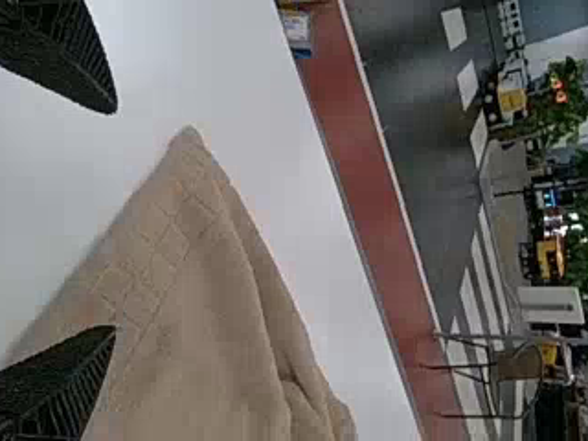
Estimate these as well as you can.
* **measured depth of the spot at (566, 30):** 32 feet
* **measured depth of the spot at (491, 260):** 20 feet
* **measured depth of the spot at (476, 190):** 20 feet
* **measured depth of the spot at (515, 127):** 26 feet
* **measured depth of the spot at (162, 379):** 1 foot
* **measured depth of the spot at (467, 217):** 17 feet
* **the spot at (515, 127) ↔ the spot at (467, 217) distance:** 12 feet
